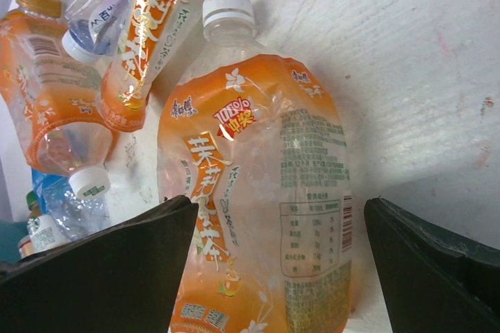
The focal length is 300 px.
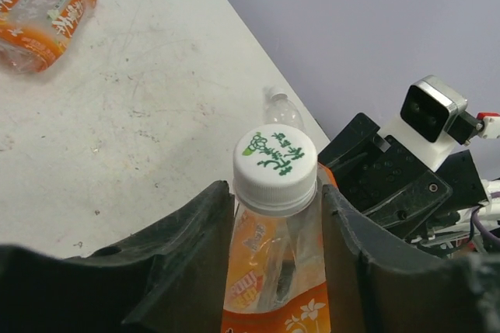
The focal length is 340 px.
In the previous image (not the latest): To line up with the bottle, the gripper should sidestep left.
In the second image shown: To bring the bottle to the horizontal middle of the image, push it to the right.
